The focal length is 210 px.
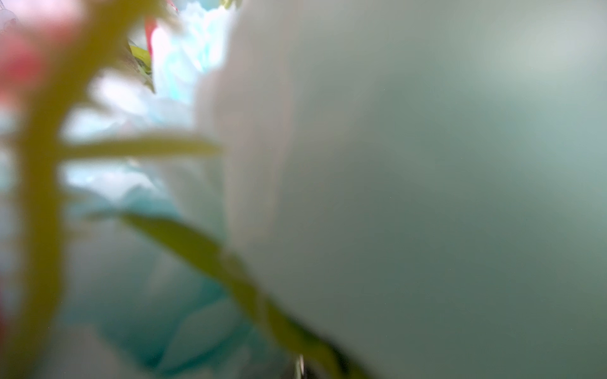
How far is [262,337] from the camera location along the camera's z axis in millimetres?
98

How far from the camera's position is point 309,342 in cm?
6.8

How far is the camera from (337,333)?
0.252ft

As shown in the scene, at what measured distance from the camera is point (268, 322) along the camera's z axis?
9.9 cm

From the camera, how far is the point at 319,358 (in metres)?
0.061

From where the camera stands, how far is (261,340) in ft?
0.322

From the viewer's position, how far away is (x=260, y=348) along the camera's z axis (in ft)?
0.318
